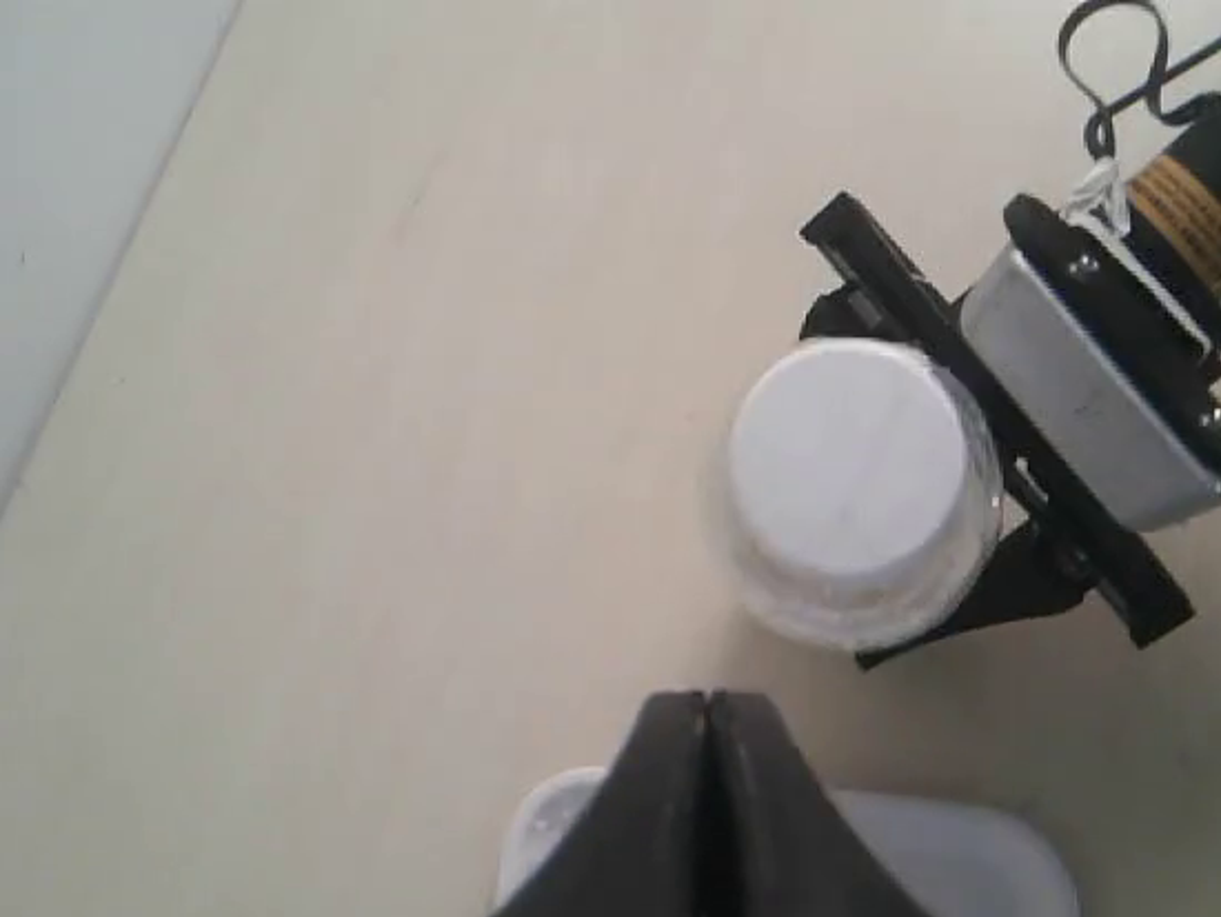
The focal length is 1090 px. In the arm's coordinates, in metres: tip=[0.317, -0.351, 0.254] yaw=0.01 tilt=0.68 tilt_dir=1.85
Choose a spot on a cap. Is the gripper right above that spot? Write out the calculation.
Cap: at (855, 478)
Spot straight below the gripper: (872, 801)
Error right in the image ≈ 0.013 m
Error up in the image ≈ 0.051 m
Image right, in the arm's axes = (cos(yaw), sin(yaw)) = (cos(0.01), sin(0.01)) = (1.000, 0.010)
Image up, in the arm's axes = (-sin(yaw), cos(yaw)) = (-0.010, 1.000)
Move = error right × image right + error up × image up = 0.013 × (1.000, 0.010) + 0.051 × (-0.010, 1.000) = (0.012, 0.051) m
Target = tip + move = (0.317, -0.351) + (0.012, 0.051) = (0.329, -0.300) m
Length of the move = √(0.012² + 0.051²) = 0.052 m
Lined up (within 0.02 m)? 0.052 ≥ 0.02, so no
